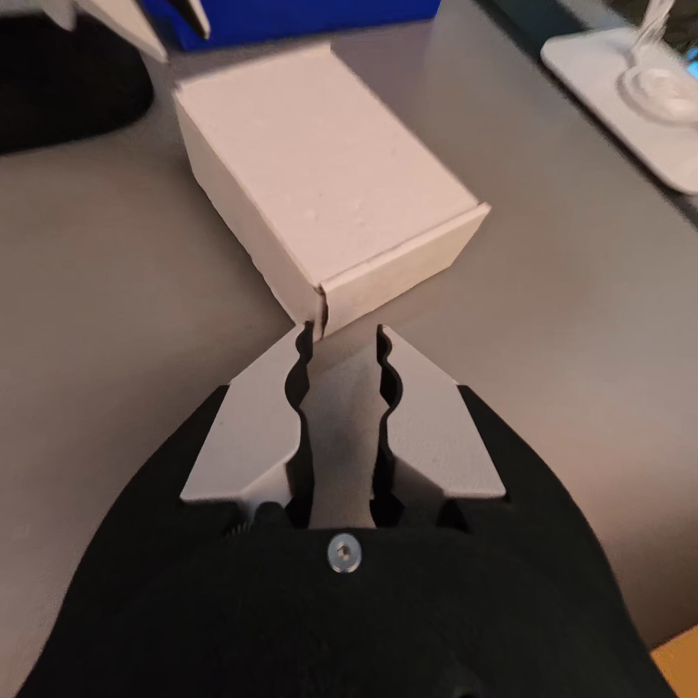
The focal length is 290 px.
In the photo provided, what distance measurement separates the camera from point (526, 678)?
3.8cm

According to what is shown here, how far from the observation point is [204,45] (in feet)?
0.844

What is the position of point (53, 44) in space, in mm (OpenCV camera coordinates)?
(-218, -225, 216)

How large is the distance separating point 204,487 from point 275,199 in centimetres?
12.7

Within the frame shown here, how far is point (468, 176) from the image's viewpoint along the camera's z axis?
24.0cm

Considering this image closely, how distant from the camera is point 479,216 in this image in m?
0.155

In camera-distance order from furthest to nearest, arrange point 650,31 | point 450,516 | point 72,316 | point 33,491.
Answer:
point 650,31
point 72,316
point 33,491
point 450,516

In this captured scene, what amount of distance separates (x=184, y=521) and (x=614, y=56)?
0.547 metres

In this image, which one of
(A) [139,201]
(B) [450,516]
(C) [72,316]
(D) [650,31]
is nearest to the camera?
(B) [450,516]

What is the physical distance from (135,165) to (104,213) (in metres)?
0.046

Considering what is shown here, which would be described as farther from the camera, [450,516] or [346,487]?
[346,487]

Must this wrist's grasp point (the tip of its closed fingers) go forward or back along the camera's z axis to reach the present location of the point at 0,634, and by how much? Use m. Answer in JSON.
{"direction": "back", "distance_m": 0.035}

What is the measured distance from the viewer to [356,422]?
0.163m

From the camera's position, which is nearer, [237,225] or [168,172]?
[237,225]

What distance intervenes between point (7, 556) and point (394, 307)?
8.79 inches

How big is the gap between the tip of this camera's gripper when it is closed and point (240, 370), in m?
0.067

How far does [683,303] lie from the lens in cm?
21.6

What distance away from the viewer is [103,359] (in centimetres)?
16.1

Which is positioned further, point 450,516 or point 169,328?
point 169,328

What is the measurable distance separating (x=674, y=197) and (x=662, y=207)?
2.3 centimetres

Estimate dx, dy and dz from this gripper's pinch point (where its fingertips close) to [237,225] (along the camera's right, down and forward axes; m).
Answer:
(-0.066, -0.062, 0.024)

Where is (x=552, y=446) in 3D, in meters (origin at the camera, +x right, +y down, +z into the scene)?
(0.117, 0.056, 0.169)

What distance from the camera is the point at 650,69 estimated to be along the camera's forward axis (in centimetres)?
31.0

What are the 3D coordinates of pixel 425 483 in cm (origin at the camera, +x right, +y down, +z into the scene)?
(1.7, 3.0, 6.5)

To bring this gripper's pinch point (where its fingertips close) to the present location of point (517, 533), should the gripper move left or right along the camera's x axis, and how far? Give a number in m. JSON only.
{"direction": "right", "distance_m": 0.034}

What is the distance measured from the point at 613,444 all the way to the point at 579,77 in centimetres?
36.8

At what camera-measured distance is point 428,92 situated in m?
0.273
